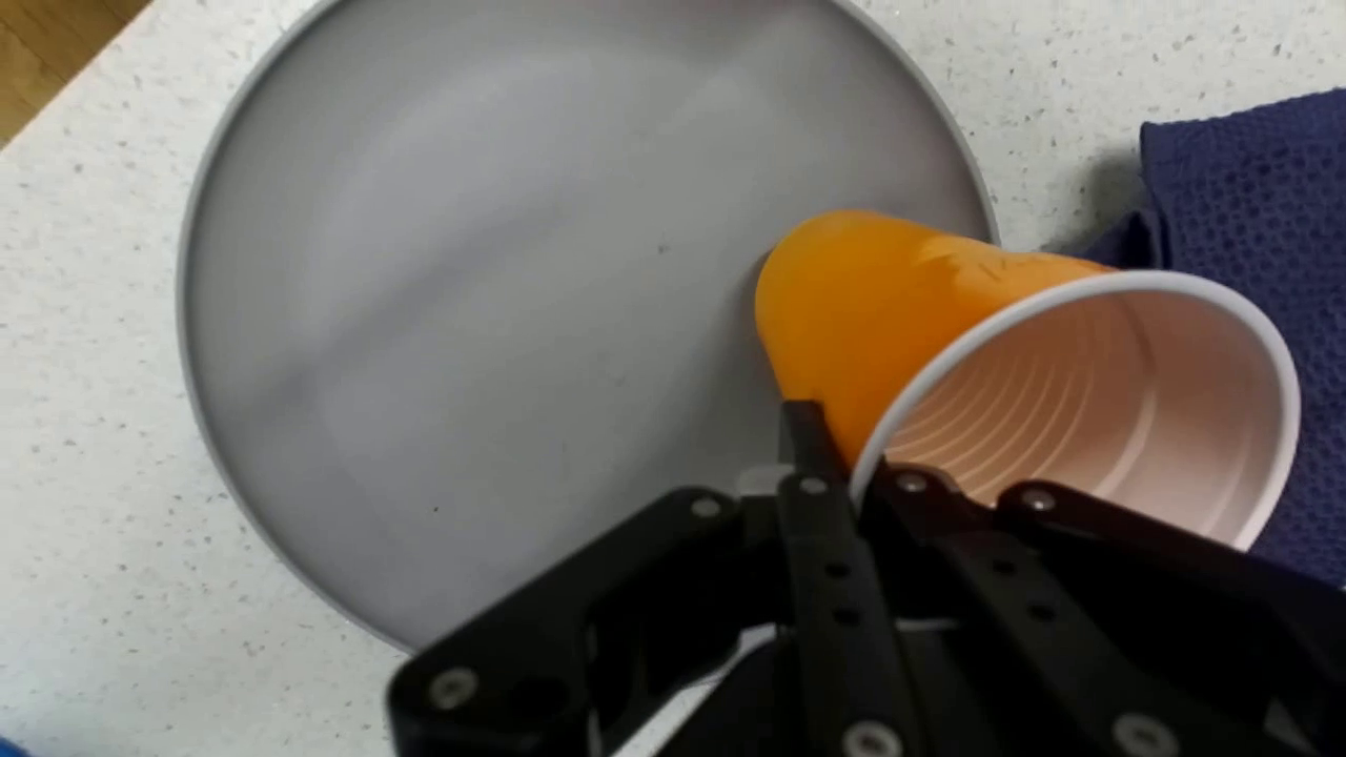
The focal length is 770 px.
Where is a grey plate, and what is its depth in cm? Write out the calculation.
Position in the image: (507, 182)
Endpoints: (199, 416), (899, 52)
Size in the image = √((899 − 199)² + (416 − 52)²) = 789 px
Actual size ≈ 24.6 cm
Depth = focal length × actual size ÷ size in the image = 770 × 24.6 ÷ 789 = 24.0 cm
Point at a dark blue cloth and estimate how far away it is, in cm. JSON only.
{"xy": [1241, 224], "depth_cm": 22.3}
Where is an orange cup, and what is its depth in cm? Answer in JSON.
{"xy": [1161, 406], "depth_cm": 16.8}
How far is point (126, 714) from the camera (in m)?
0.308
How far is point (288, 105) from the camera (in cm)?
22.3
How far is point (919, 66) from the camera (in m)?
0.240
